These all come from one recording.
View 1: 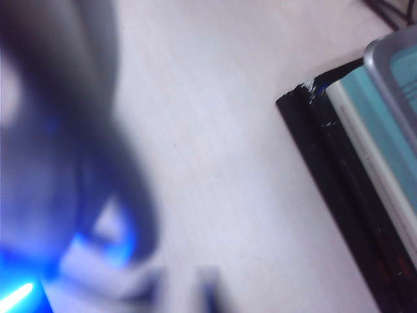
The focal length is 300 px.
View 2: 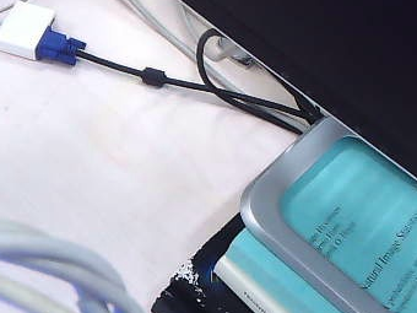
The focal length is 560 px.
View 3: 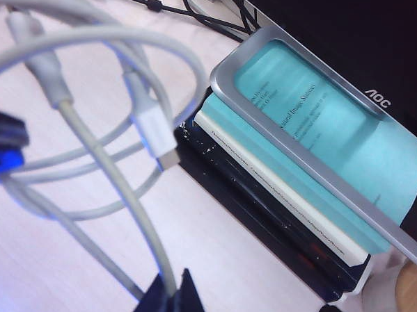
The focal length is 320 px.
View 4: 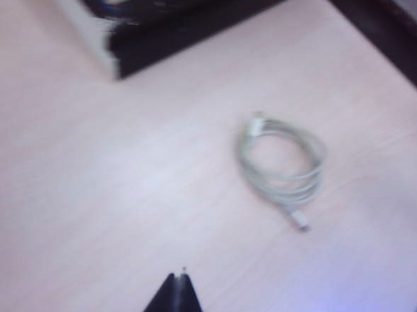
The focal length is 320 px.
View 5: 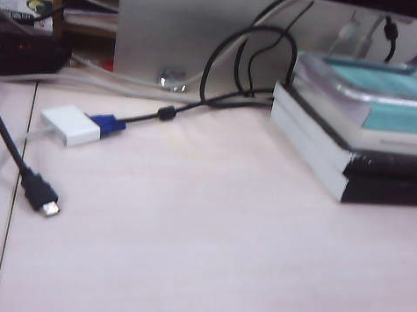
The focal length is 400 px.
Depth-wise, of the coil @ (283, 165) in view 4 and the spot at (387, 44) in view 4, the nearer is the coil @ (283, 165) in view 4.
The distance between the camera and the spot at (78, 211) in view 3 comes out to 0.361 metres.
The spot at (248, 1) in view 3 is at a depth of 0.300 metres.
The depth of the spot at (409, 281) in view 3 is 0.350 metres.
